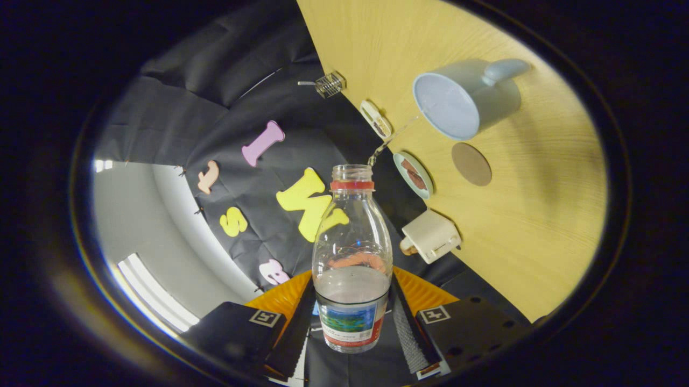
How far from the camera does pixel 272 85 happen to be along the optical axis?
74.6 centimetres

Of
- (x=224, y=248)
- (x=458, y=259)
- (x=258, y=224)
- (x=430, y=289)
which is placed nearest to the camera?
(x=430, y=289)

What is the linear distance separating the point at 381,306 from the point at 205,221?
162.2 cm

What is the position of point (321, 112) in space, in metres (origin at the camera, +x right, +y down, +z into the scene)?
(-0.136, -0.495, 0.755)

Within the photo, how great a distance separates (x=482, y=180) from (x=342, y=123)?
0.679m

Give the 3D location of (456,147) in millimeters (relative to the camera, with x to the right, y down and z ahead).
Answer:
(201, -114, 275)

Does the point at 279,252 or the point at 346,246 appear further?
the point at 279,252

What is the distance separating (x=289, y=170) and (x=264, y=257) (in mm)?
702

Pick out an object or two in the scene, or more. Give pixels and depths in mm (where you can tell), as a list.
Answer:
- uncapped bottle (352, 258): 102 mm
- cup (457, 99)

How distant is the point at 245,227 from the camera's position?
101.4cm

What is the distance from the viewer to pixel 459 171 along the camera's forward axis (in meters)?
0.320

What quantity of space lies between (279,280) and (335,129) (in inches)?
46.51

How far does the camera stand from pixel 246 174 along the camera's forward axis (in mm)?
912

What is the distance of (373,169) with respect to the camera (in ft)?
2.505

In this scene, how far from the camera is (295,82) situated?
0.730m

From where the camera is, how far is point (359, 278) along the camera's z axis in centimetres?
10.0

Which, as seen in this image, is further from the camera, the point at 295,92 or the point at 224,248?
the point at 224,248

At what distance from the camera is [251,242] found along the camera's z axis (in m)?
1.035
